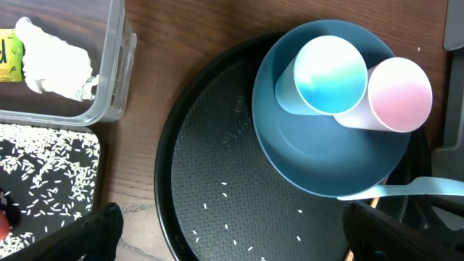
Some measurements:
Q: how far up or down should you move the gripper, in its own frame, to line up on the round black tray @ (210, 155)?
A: Down: 7.9 cm
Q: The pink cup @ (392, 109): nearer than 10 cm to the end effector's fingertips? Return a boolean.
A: False
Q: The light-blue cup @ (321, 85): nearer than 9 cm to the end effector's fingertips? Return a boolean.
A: False
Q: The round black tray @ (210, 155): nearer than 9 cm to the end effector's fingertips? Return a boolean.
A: False
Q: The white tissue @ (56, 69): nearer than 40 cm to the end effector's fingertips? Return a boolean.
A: True
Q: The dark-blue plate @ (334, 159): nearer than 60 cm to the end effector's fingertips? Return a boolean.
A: True
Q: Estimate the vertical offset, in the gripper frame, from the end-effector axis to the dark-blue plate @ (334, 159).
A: Down: 9.4 cm
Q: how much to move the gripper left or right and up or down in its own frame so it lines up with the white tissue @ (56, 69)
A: Left: 17.7 cm and up: 2.5 cm
